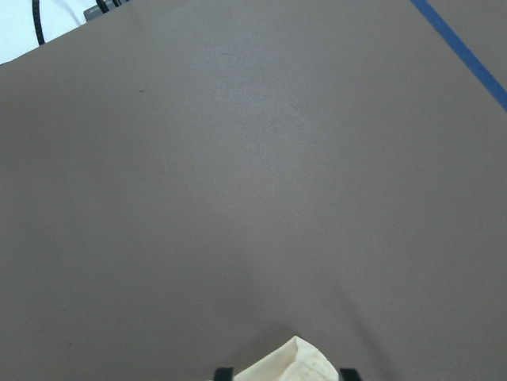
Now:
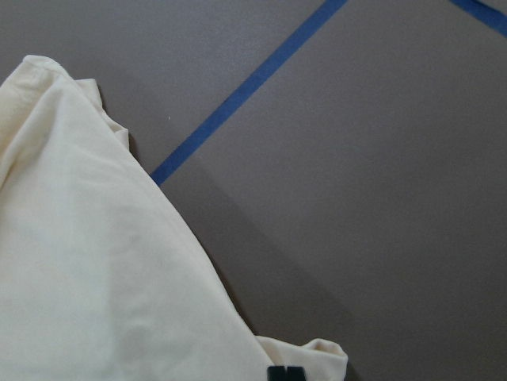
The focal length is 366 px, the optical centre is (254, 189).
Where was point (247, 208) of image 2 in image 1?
out of view
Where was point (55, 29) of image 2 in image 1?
[295, 276]
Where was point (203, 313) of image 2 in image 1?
out of view
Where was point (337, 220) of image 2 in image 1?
out of view
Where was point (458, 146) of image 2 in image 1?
out of view
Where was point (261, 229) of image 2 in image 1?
out of view
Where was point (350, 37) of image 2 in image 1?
out of view
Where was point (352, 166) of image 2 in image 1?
out of view
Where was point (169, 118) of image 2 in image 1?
out of view
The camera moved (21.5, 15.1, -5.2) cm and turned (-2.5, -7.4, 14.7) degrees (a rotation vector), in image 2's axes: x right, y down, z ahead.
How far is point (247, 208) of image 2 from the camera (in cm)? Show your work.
Match in image 1: out of view, so can't triangulate
Estimated depth ≈ 20.8 cm
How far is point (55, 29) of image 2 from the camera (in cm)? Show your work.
Match in image 1: (295, 276)
Lens distortion: small
Without the rotation = (295, 276) rotated by (2.5, 7.4, -14.7) degrees = (362, 242)
Shift in x = 362 - 55 = 307 px
Pixels from centre = 362 - 254 = 108 px
Depth = (focal length · move right - pixels from centre · move ahead) / shift = (366 · 21.5 - 108 · (-5.2)) / 307 = (7869 - (-561.6)) / 307 = 8430.6 / 307 = 27.5 cm
